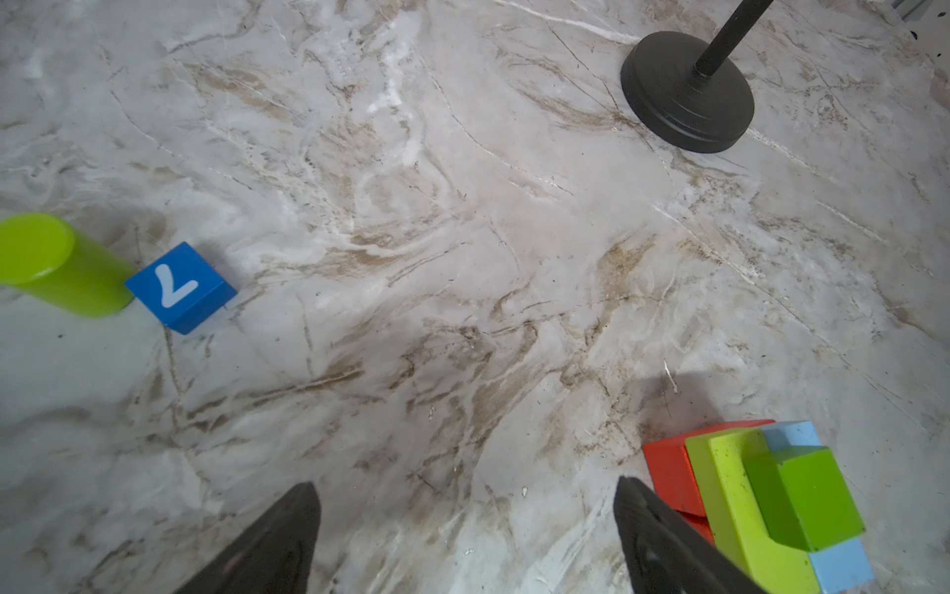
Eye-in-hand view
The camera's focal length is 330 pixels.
How far back from the lens is the four-block tower at (746, 495)? Give it in m. Leave out the unit.

0.140

If you want to line up with the four-block tower at (746, 495), is it a left or a right move?

right

